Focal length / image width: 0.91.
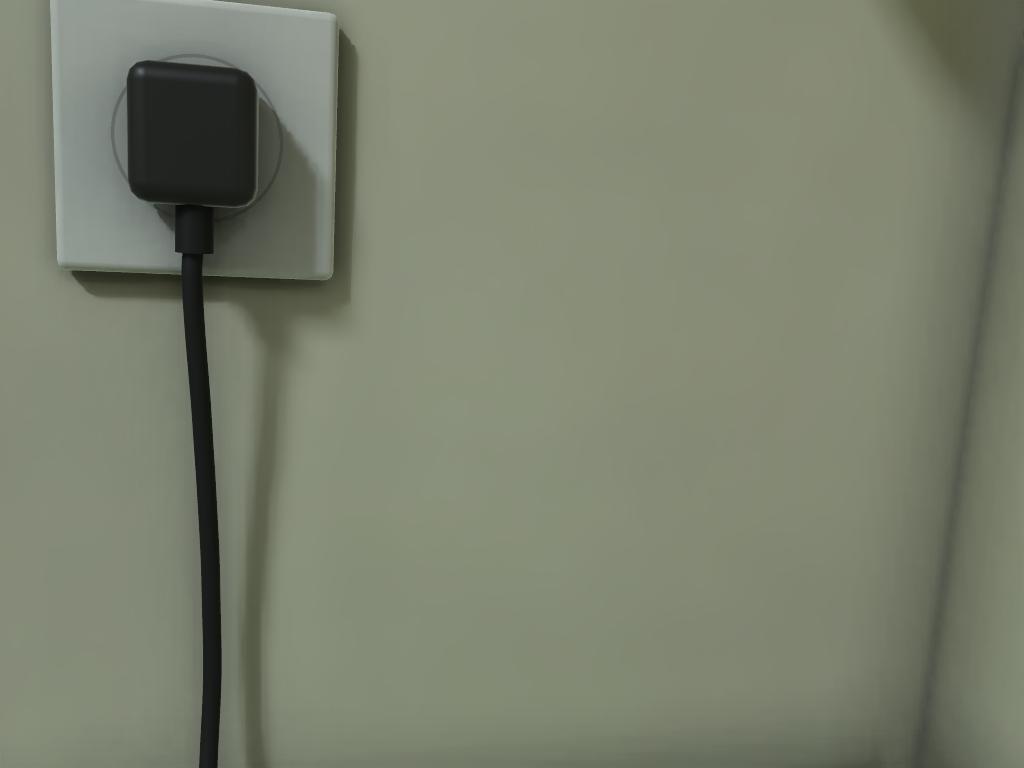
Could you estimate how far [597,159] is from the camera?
0.329 metres

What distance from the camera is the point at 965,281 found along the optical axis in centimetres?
37.2

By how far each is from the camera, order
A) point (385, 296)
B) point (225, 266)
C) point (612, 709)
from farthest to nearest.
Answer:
point (612, 709) → point (385, 296) → point (225, 266)

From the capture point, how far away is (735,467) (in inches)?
14.32

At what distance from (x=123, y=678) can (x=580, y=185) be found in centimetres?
23.4

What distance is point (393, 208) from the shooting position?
1.036 feet

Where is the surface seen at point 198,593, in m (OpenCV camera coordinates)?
(-0.109, 0.073, 0.324)

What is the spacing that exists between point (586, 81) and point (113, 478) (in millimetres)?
209

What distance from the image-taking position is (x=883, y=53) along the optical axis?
0.346 m

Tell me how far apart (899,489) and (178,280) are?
0.949 feet

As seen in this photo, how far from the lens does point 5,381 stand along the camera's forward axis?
29.8 cm

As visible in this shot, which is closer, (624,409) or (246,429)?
(246,429)

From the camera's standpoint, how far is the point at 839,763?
0.401 metres

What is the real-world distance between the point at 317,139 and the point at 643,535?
0.187 metres

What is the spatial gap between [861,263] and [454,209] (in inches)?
6.30

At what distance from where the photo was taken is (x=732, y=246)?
1.137ft

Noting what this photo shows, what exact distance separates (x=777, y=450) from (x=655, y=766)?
0.138 meters

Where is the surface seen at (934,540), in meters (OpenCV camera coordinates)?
(0.177, 0.066, 0.392)

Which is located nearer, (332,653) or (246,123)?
(246,123)

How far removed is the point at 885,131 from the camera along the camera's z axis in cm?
35.2

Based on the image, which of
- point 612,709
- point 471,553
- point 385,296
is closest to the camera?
point 385,296

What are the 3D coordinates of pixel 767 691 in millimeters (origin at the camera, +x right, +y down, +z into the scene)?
(106, 127, 386)

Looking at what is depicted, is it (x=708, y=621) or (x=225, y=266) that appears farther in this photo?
(x=708, y=621)
